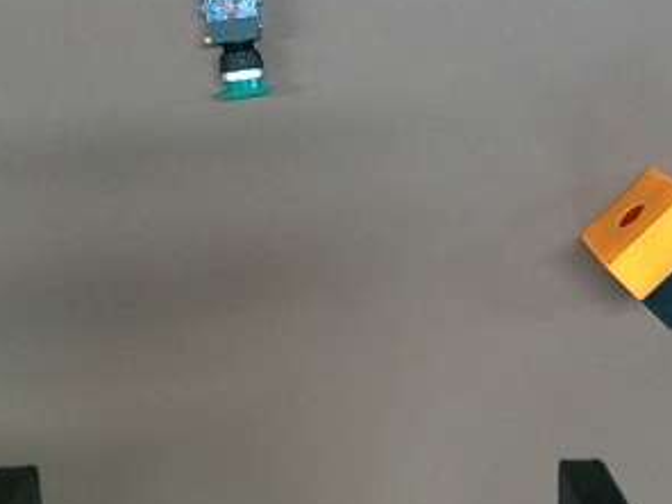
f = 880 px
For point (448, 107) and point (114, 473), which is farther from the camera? Point (114, 473)
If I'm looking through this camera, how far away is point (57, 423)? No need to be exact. 70 cm
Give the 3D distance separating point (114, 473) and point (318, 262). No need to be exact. 24 cm
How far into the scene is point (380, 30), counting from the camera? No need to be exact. 59 cm
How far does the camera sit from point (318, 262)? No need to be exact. 65 cm
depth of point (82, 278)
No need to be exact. 66 cm
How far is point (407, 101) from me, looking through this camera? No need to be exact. 61 cm
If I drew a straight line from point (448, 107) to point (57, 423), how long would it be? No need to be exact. 38 cm
